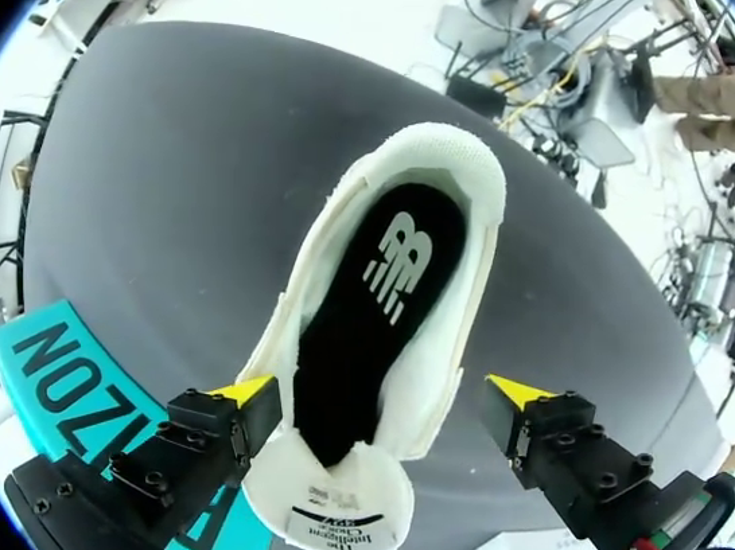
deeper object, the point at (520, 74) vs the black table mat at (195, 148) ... The point at (520, 74)
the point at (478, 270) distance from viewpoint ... 4.6 inches
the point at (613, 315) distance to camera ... 7.7 inches
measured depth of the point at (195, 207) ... 7.8 inches
